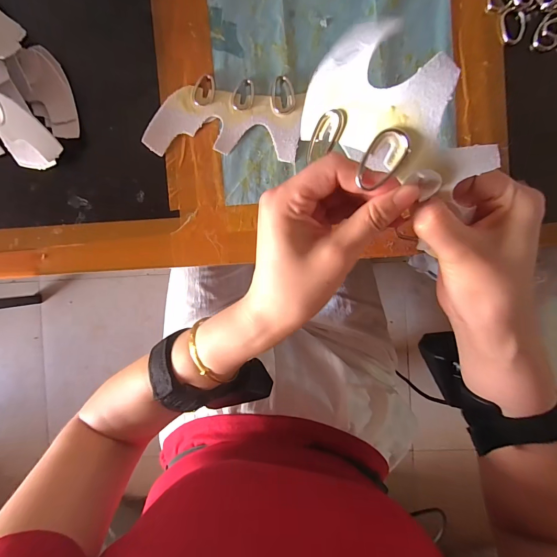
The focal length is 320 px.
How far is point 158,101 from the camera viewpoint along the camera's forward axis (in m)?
0.282

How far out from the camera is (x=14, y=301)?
1003 millimetres

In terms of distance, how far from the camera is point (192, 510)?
0.679 ft

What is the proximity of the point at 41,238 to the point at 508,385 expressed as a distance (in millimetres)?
395

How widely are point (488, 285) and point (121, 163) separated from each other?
0.299m

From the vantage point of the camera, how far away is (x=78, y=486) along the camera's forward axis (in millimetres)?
226

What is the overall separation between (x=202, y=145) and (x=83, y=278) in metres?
0.957

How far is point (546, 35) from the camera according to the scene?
27.0 centimetres

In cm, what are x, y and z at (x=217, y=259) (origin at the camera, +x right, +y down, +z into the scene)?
(-5.5, -1.8, 28.7)

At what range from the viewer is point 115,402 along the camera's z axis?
0.267 m

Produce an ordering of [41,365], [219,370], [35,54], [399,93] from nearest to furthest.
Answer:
[399,93], [219,370], [35,54], [41,365]

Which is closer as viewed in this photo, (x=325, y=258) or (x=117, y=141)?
(x=325, y=258)

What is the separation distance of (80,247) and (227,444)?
0.821 feet

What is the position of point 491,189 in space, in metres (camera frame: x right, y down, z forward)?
(0.126, -0.053, 0.193)

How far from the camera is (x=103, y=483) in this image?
239 millimetres

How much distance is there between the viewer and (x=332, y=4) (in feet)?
0.907

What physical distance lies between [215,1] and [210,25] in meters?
0.021

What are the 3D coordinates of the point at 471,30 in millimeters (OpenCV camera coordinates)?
(163, -210, 274)

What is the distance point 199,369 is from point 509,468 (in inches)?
9.56

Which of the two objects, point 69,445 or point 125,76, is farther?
point 125,76

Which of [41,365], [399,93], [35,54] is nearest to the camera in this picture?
[399,93]

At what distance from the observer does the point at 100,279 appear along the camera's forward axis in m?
1.022

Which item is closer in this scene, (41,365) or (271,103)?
(271,103)
